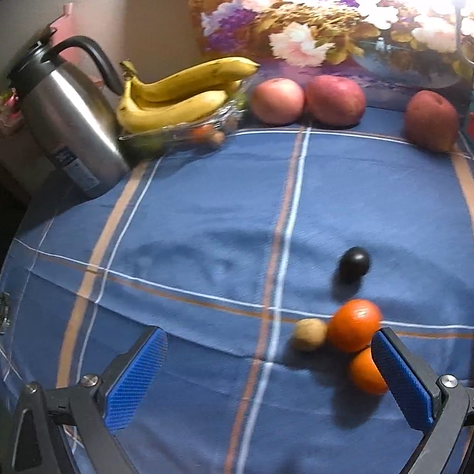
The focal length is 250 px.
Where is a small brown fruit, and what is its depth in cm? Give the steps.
Pixel: (309, 334)
Edge pixels: (292, 331), (326, 337)
Span in pixels = √((326 - 292)² + (337 - 331)²) = 35 px
True span ≈ 2.3 cm
Depth = focal length · true span / span in pixels = 250 · 2.3 / 35 = 16.4 cm
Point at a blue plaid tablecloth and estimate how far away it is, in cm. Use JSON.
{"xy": [203, 222], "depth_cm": 24.0}
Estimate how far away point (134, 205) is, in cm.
27.5
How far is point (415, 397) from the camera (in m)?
0.063
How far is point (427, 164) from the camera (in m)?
0.225
